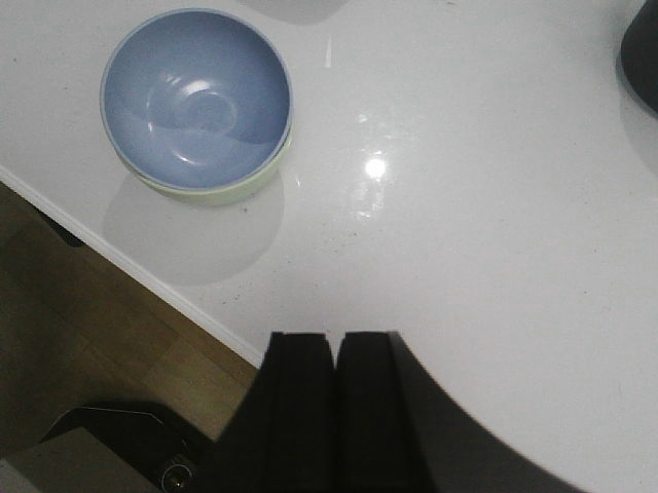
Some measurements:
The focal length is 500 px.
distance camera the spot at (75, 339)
It's roughly 42.3 in from the lens.
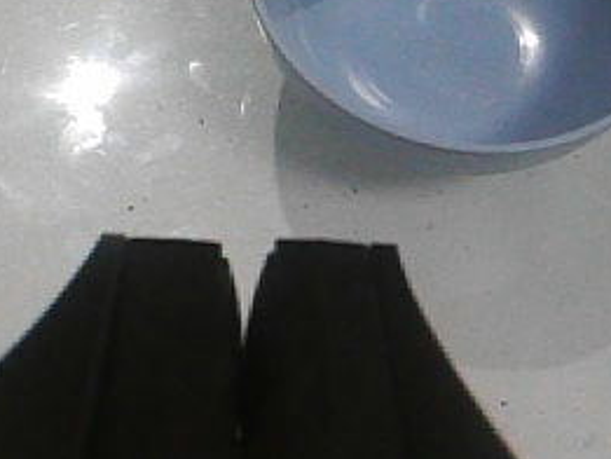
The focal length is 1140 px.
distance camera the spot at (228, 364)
It's roughly 3.8 in from the lens.
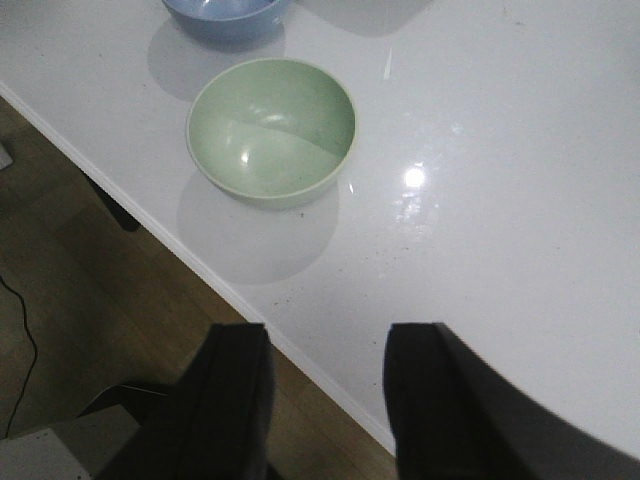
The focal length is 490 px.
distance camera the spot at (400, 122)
It's roughly 17.9 in from the lens.
